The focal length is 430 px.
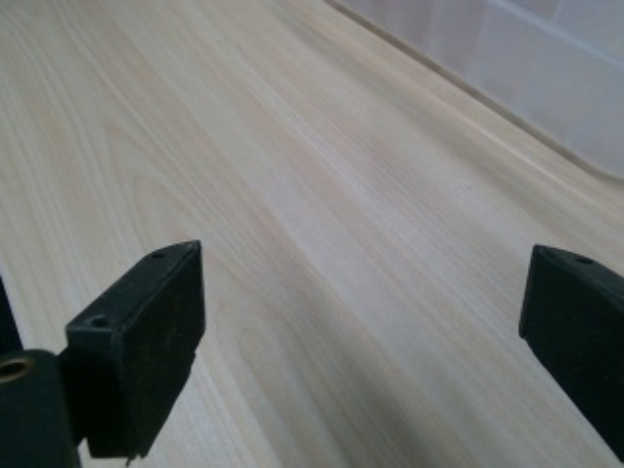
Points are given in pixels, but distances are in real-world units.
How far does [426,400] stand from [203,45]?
215 millimetres

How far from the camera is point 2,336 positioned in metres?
0.222

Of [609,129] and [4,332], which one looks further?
[4,332]

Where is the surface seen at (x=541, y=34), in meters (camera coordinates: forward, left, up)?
(0.138, -0.076, 0.067)

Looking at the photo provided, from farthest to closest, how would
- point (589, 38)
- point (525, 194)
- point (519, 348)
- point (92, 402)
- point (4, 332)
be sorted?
point (4, 332) → point (589, 38) → point (525, 194) → point (519, 348) → point (92, 402)

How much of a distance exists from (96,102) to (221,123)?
0.078 metres

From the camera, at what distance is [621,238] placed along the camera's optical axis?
147 mm

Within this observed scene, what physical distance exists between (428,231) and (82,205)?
15.2 centimetres

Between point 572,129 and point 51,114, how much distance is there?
25.0cm

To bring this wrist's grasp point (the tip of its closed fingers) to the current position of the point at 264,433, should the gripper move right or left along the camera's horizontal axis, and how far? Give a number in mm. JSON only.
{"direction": "left", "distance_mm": 26}

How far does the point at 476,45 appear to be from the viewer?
16.6cm

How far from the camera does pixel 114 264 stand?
17.5 centimetres

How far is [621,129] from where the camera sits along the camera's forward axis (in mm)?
137

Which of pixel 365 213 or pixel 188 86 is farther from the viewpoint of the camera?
pixel 188 86

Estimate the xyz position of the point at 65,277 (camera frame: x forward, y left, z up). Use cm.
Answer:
(17.5, 10.1, -1.8)

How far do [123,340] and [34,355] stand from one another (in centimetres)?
1.4

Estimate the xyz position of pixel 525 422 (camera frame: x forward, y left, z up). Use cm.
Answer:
(12.4, -6.4, -5.6)

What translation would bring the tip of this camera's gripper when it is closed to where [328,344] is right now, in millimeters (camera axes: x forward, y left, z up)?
(32, 6, -31)

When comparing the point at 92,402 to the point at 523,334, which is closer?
the point at 92,402

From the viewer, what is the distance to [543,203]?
159 mm

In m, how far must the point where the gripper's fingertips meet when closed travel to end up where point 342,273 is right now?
0.046

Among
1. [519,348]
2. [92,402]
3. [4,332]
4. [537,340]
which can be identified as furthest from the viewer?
[4,332]

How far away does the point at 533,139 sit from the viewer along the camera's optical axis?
0.173 m

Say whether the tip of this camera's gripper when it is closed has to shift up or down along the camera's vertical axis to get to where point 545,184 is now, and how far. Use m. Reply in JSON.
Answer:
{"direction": "up", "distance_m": 0.026}

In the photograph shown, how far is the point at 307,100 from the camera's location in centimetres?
20.5

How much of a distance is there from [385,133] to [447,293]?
78 mm

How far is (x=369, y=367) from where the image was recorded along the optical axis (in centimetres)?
13.9
